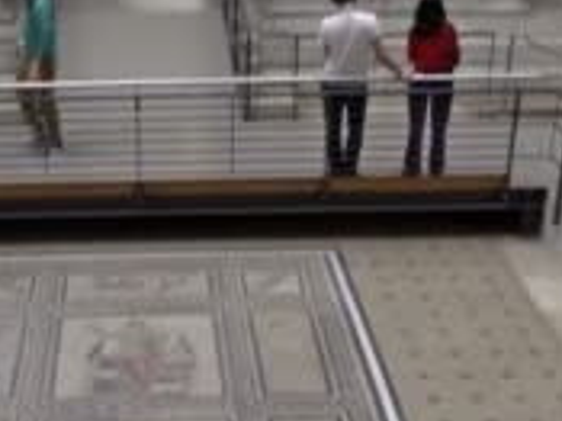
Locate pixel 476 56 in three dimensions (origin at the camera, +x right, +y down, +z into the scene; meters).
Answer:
(1.64, -1.30, 10.43)

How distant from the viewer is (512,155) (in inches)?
315

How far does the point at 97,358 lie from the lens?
626 centimetres

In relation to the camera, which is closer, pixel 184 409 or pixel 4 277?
pixel 184 409

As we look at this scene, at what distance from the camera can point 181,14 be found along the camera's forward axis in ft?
39.1

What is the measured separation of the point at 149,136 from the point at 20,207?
1415mm

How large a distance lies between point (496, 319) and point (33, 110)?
3.60m

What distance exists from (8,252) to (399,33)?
4.43 metres

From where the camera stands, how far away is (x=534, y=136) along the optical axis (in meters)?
9.29

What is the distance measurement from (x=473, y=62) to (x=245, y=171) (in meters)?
3.06

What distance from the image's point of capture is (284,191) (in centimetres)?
789

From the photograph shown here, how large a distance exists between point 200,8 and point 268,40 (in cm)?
226

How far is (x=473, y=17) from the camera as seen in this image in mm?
10990

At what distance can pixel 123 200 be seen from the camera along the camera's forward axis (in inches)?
307

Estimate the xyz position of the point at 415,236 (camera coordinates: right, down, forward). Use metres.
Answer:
(0.89, 0.18, 8.03)

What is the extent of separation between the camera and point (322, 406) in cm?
586

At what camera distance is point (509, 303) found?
6.97 m

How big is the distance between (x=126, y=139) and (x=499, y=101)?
10.1 feet

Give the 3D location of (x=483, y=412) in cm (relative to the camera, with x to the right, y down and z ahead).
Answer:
(97, 99, 580)
